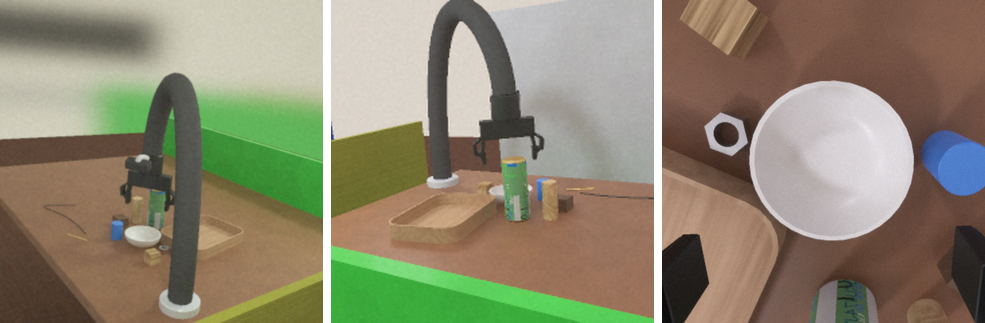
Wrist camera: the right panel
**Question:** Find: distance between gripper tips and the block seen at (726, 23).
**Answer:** about 14.2 cm

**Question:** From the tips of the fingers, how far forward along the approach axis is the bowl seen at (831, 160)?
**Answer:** about 10.4 cm

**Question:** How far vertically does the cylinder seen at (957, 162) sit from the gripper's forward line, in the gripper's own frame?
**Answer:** 2.4 cm up

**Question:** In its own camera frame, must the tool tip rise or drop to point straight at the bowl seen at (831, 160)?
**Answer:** up

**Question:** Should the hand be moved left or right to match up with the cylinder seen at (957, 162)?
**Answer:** right

